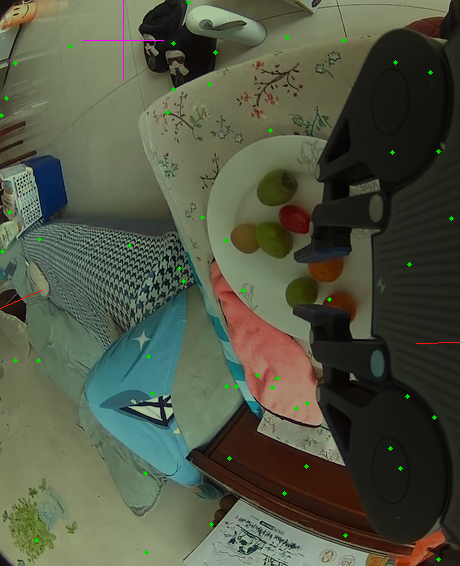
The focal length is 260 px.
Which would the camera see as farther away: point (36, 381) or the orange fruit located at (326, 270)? point (36, 381)
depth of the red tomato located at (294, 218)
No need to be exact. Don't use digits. two hundred four millimetres
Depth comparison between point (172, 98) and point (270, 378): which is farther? point (270, 378)
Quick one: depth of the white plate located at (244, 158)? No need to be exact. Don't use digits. two hundred four millimetres
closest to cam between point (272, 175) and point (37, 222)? point (272, 175)
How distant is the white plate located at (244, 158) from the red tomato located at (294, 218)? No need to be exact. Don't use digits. sixty-seven millimetres
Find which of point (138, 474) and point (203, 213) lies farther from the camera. point (138, 474)
